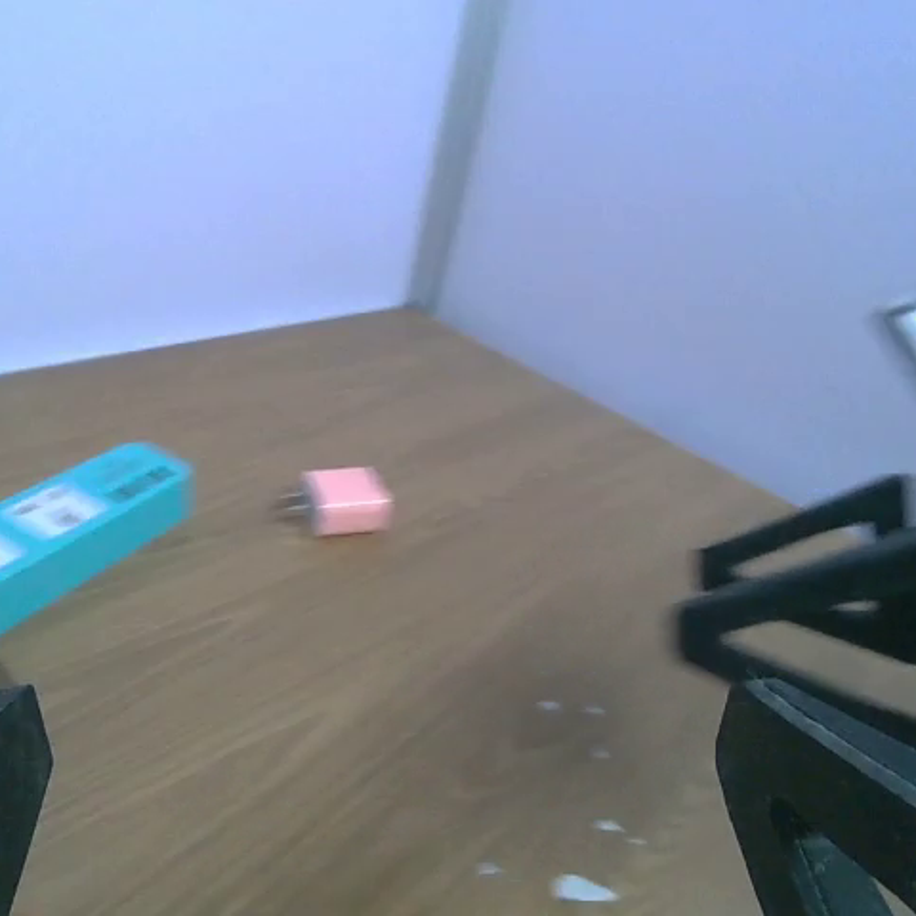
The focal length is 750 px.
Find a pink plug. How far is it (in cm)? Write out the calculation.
Pixel: (344, 500)
Endpoints: (335, 470), (339, 533)
Size in the image = sqrt((339 - 335)^2 + (533 - 470)^2) = 63 px
True size ≈ 4.0 cm
Distance from the camera = focal length * true size / size in the image = 750 * 4.0 / 63 = 47.6 cm
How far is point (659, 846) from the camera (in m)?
0.309
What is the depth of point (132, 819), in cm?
27.9
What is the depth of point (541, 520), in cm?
50.7
